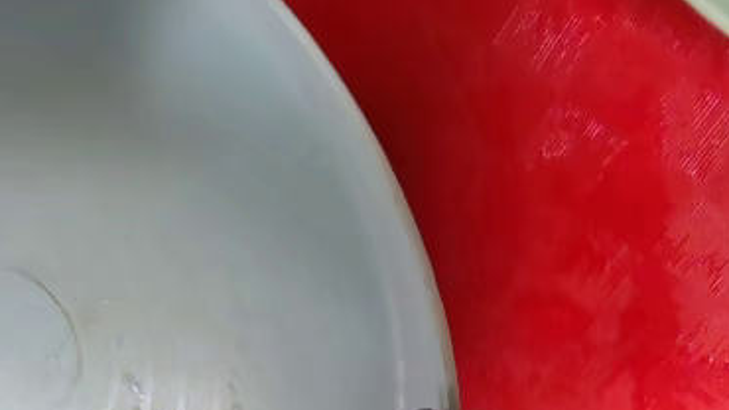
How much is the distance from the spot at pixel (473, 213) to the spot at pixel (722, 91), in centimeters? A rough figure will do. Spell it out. Four centimetres
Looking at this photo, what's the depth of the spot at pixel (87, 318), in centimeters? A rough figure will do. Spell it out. Thirteen centimetres
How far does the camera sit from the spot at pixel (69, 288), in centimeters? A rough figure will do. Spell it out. Thirteen centimetres
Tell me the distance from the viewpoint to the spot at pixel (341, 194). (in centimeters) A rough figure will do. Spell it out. Ten centimetres
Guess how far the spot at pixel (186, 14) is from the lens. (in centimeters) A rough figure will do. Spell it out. Eleven centimetres
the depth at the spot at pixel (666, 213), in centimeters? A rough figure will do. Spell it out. Nine centimetres
